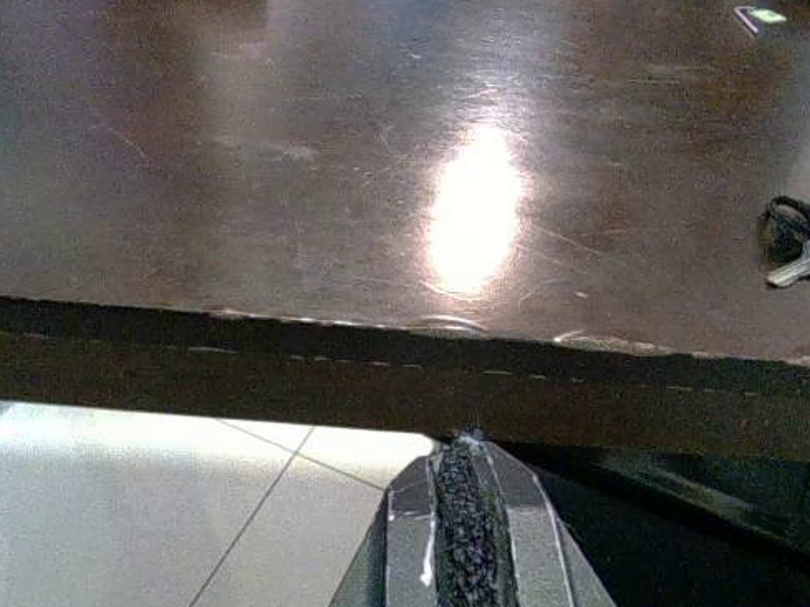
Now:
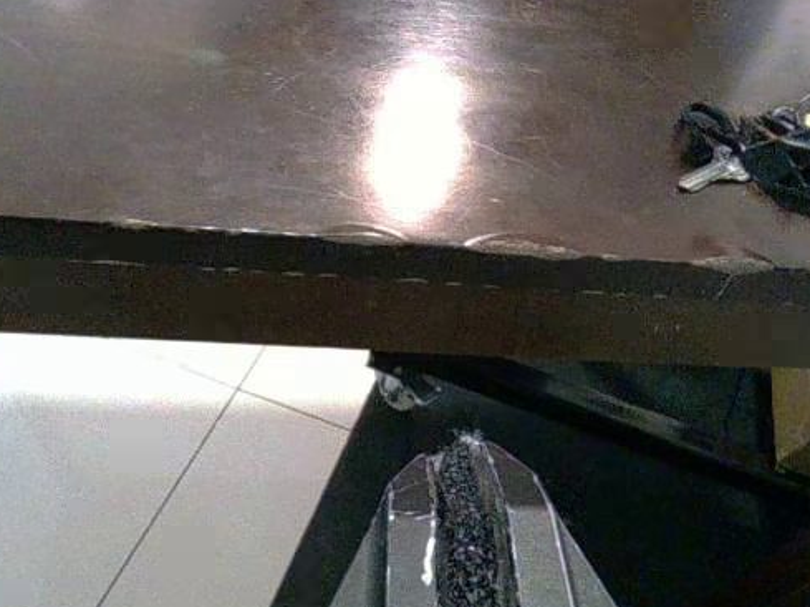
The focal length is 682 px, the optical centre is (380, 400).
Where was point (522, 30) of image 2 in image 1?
[601, 125]
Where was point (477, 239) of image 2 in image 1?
[566, 335]
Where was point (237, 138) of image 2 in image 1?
[328, 231]
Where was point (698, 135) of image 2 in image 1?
[785, 229]
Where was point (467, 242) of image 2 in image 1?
[556, 338]
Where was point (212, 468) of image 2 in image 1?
[267, 532]
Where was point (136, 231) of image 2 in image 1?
[233, 321]
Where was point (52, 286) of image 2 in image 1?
[150, 370]
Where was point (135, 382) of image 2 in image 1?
[196, 442]
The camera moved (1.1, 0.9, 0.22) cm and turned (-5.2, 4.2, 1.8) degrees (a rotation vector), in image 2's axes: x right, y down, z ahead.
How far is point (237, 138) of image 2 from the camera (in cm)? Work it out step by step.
Same point in image 1: (328, 231)
Lens distortion: small
Corrected for the turn = (328, 231) rotated by (5.2, -4.2, -1.8) degrees = (269, 164)
Disparity in x = 269 - 237 = 32 px
Pixels from centre = 269 - 380 = -111 px
Depth = (focal length · move right - pixels from centre · move ahead) / disparity = (682 · 1.1 - (-111) · 0.22) / 32 = (750.2 - (-24.42)) / 32 = 774.62 / 32 = 24.2 cm
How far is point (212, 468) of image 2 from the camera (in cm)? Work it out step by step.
Same point in image 1: (267, 532)
Lens distortion: small
Corrected for the turn = (267, 532) rotated by (5.2, -4.2, -1.8) degrees = (220, 474)
Disparity in x = 220 - 212 = 8 px, too small to triangulate
Depth by eye ≈ 98.6 cm
